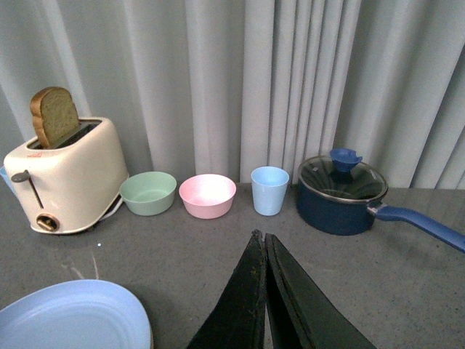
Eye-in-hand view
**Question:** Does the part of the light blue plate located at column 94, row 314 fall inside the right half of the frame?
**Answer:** no

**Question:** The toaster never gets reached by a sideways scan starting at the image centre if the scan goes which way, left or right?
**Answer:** right

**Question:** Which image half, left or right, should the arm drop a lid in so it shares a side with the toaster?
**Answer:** left

